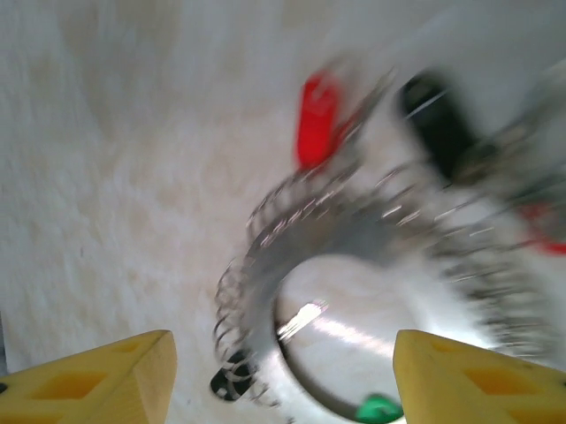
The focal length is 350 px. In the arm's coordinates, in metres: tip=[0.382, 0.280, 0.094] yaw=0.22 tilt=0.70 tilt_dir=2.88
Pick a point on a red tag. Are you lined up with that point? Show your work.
Red tag: pixel (323, 93)
Where the gripper would land if lowered vertically: (392, 271)
Gap right in the picture ≈ -0.031 m
Gap up in the picture ≈ 0.081 m
Picture right, in the arm's axes = (cos(yaw), sin(yaw)) = (cos(0.22), sin(0.22)) = (0.976, 0.218)
Picture up, in the arm's axes = (-sin(yaw), cos(yaw)) = (-0.218, 0.976)
Move = gap right · picture right + gap up · picture up = -0.031 · (0.976, 0.218) + 0.081 · (-0.218, 0.976) = (-0.048, 0.072) m
Goal = tip + move = (0.382, 0.280) + (-0.048, 0.072) = (0.334, 0.352) m
Length of the move = √((-0.048)² + 0.072²) = 0.087 m
Lined up (within 0.02 m)? 0.087 ≥ 0.02, so no
